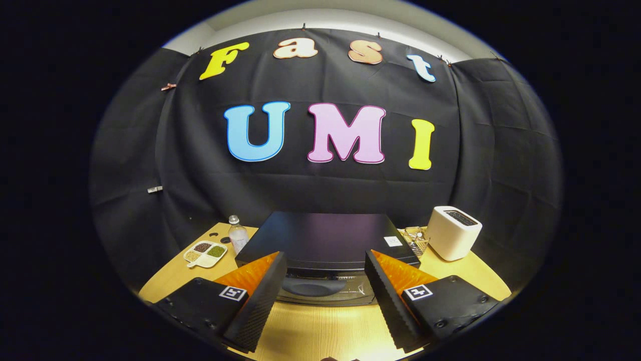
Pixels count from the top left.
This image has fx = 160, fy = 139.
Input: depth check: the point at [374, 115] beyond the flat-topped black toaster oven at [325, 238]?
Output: Yes.
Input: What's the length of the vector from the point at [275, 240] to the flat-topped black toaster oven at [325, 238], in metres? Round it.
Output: 0.10 metres.
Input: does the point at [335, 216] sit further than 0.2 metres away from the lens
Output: Yes.
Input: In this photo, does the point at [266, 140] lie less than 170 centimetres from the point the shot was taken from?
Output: Yes.
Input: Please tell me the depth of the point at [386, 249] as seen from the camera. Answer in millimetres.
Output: 268 millimetres.
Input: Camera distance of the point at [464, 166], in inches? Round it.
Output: 30 inches.
